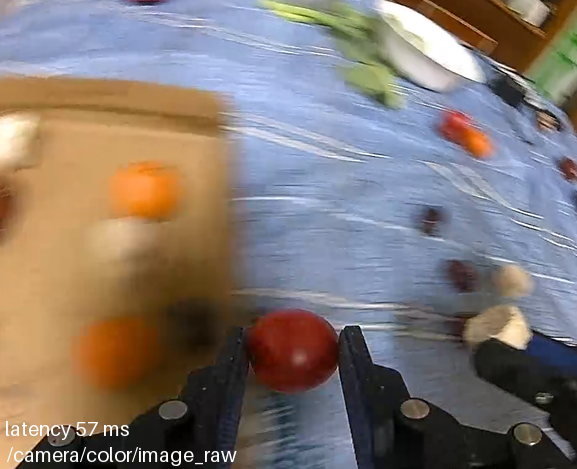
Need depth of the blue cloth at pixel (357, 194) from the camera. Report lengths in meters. 0.283 metres
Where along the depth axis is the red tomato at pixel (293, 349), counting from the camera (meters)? 0.116 metres
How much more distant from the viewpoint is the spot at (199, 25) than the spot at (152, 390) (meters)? 0.180 metres
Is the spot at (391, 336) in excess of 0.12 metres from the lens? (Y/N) Y
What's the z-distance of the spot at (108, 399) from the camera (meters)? 0.158 metres
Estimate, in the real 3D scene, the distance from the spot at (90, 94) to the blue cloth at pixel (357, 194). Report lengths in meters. 0.209 metres
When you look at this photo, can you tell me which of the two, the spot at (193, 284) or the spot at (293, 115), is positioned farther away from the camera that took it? the spot at (293, 115)
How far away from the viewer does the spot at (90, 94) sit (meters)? 0.222 metres
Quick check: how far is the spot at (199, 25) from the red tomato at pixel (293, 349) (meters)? 0.360 metres
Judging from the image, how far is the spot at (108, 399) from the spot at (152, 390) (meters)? 0.024 metres
